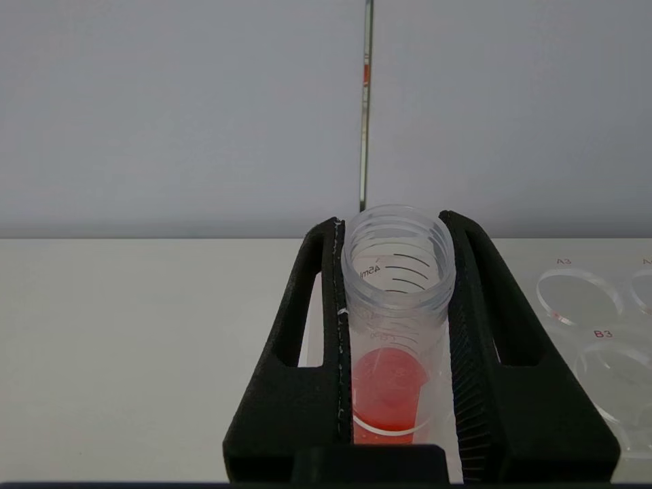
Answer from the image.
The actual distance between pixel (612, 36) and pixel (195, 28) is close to 215 mm.
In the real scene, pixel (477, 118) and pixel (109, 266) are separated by 237 mm, point to point.
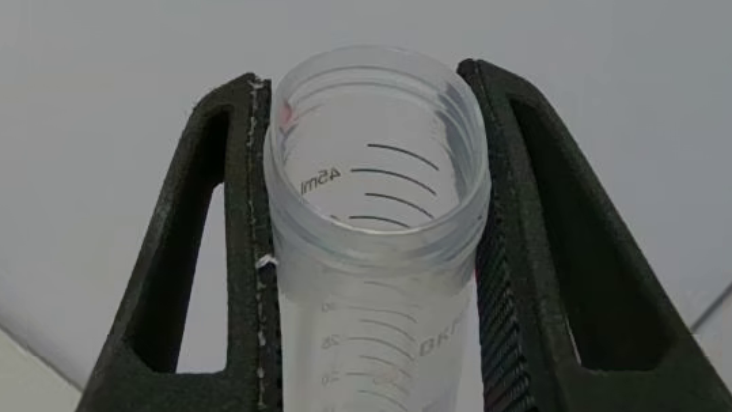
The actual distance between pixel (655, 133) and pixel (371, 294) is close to 237 mm.
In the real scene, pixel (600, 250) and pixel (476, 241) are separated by 23 mm, point to point.
